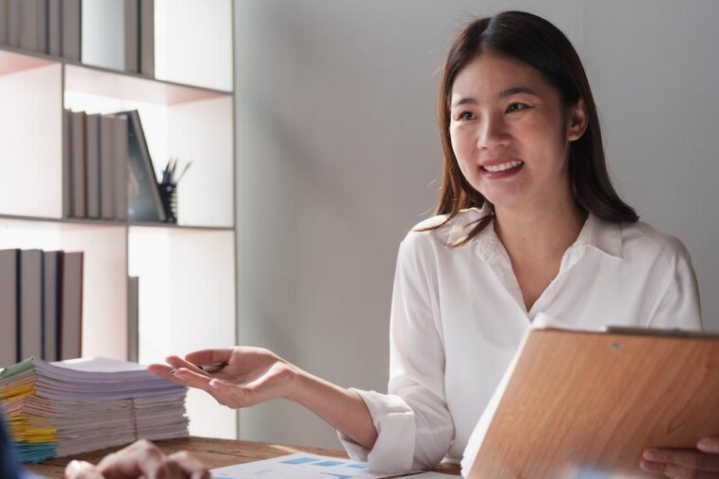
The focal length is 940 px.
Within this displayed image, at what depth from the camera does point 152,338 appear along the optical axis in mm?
3502

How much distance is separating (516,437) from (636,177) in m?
1.78

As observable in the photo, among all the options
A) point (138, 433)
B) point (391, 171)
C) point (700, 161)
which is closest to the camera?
point (138, 433)

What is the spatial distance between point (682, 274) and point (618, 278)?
4.4 inches

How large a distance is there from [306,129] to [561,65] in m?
1.65

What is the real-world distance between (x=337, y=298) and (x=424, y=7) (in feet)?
3.33

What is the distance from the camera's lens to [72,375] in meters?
1.43

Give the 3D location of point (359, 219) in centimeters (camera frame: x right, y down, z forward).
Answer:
(0, -7, 322)

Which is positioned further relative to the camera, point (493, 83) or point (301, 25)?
point (301, 25)

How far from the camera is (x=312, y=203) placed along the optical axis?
3340mm

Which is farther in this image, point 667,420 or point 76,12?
point 76,12

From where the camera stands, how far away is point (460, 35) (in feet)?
6.12

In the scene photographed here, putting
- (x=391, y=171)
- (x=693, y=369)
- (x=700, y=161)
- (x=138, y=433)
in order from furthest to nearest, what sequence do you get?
(x=391, y=171), (x=700, y=161), (x=138, y=433), (x=693, y=369)

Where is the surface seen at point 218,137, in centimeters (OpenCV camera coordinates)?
(-51, -37, 338)

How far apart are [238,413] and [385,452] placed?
2028 millimetres

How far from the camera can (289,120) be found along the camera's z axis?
340cm

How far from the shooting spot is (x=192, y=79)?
3464 mm

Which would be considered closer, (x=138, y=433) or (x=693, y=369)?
(x=693, y=369)

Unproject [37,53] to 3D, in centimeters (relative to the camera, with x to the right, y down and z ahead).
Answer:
(-93, -54, 273)

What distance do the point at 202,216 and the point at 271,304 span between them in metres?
0.41

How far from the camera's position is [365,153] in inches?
126

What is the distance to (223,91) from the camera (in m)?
3.31

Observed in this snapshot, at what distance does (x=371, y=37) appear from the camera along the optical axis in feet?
10.5
